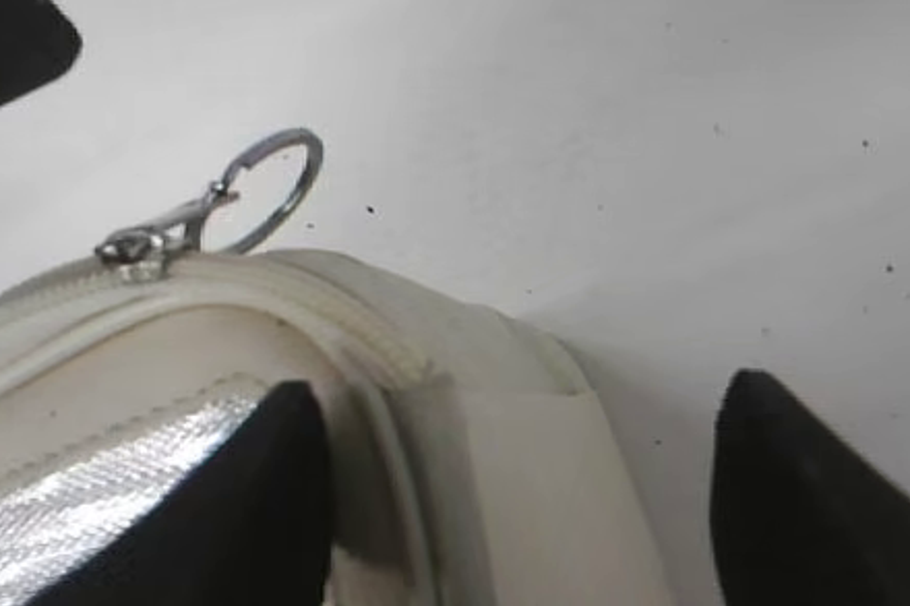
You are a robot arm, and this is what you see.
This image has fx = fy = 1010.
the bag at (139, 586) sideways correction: 1.2 inches to the left
